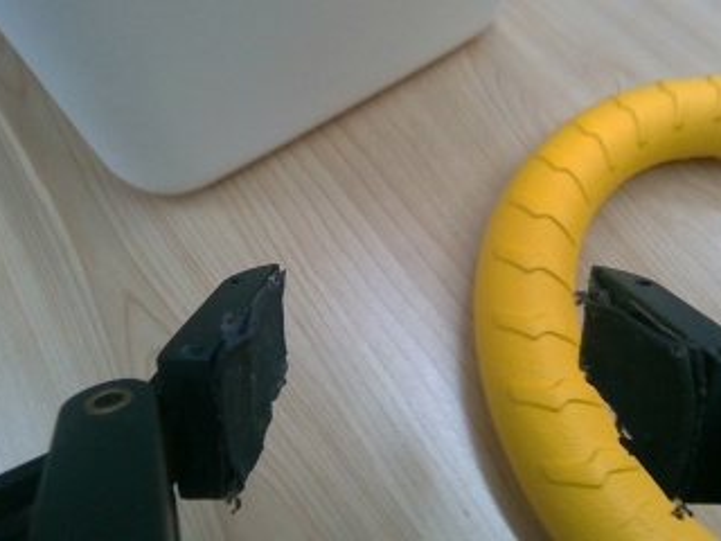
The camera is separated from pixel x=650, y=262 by 23.2 centimeters.
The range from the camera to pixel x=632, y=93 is 22.2 centimeters.
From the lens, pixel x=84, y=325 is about 21.9 centimeters away.
